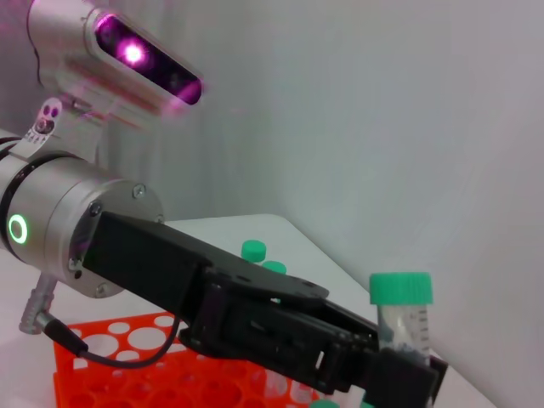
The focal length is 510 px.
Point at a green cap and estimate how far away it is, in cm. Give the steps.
Position in the image: (253, 250)
Opposite edges: (241, 251), (265, 251)
Apparent span = 265 − 241 = 24 px
Physical span ≈ 2.3 cm
Distance from the camera = focal length × physical span / apparent span = 510 × 2.3 / 24 = 48.9 cm
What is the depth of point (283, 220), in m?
0.813
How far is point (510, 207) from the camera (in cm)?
47.6
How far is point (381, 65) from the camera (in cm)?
60.7
